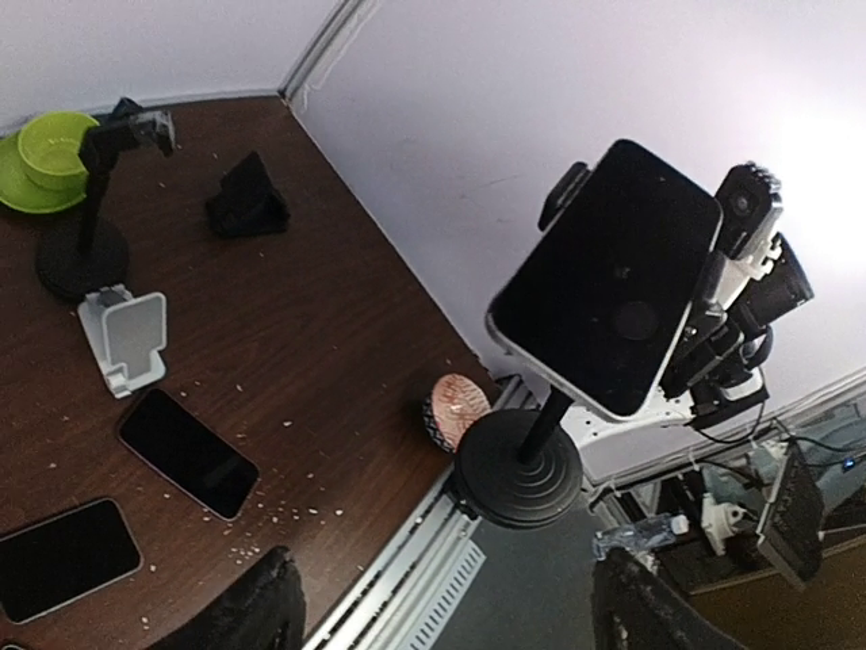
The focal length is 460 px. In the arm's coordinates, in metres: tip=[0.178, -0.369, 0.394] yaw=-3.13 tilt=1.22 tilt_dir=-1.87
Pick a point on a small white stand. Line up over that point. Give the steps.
Small white stand: pixel (125, 325)
Where the gripper would land: (175, 594)
Gap right in the picture ~ -0.123 m
Gap up in the picture ~ 0.198 m
Picture right, in the arm's axes = (cos(yaw), sin(yaw)) = (cos(-3.13), sin(-3.13)) = (-1.000, -0.012)
Picture up, in the arm's axes = (-sin(yaw), cos(yaw)) = (0.012, -1.000)
Move = gap right * picture right + gap up * picture up = -0.123 * (-1.000, -0.012) + 0.198 * (0.012, -1.000) = (0.125, -0.197) m
Target = tip + move = (0.178, -0.369) + (0.125, -0.197) = (0.303, -0.566) m
Distance to move = sqrt(0.125**2 + (-0.197)**2) = 0.233 m
Already lined up (within 0.02 m)? 0.233 >= 0.02, so no
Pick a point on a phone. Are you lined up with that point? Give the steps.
Phone: pixel (164, 434)
Where the gripper would land: (175, 594)
Gap right in the picture ~ -0.049 m
Gap up in the picture ~ 0.148 m
Picture right, in the arm's axes = (cos(yaw), sin(yaw)) = (cos(-3.13), sin(-3.13)) = (-1.000, -0.012)
Picture up, in the arm's axes = (-sin(yaw), cos(yaw)) = (0.012, -1.000)
Move = gap right * picture right + gap up * picture up = -0.049 * (-1.000, -0.012) + 0.148 * (0.012, -1.000) = (0.051, -0.147) m
Target = tip + move = (0.178, -0.369) + (0.051, -0.147) = (0.229, -0.516) m
Distance to move = sqrt(0.051**2 + (-0.147)**2) = 0.156 m
Lined up (within 0.02 m)? 0.156 >= 0.02, so no
